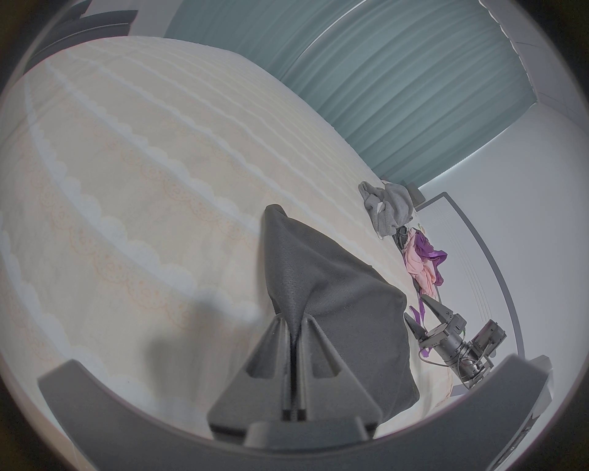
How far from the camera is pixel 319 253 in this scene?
0.551 feet

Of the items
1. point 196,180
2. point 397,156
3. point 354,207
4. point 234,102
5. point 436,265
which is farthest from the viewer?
point 397,156

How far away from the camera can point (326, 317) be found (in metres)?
0.14

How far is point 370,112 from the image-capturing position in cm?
106.5

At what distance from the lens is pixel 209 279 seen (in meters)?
0.10

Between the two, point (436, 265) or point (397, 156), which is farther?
point (397, 156)

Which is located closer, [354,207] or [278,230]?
[278,230]

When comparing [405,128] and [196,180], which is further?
[405,128]

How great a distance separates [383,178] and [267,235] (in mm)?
1773

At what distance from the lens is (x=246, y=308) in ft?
0.35

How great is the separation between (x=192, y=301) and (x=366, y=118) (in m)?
1.63

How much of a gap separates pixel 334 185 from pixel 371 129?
1318 mm

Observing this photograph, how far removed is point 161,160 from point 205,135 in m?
0.07

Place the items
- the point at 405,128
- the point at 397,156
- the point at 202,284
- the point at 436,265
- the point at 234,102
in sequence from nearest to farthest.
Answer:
the point at 202,284
the point at 234,102
the point at 436,265
the point at 405,128
the point at 397,156

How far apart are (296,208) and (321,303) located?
12.1 centimetres

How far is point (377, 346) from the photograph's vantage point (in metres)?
0.17

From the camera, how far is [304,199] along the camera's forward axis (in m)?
0.23

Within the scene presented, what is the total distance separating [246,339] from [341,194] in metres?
0.33

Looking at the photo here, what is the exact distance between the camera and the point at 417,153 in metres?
1.19

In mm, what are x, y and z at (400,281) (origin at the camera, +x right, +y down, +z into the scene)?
(284, 124, 368)

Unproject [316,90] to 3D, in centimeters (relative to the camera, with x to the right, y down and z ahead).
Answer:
(18.5, -121.4, 103.5)

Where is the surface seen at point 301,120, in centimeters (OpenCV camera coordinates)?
(2.5, -39.2, 47.1)

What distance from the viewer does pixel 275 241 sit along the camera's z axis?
136 millimetres
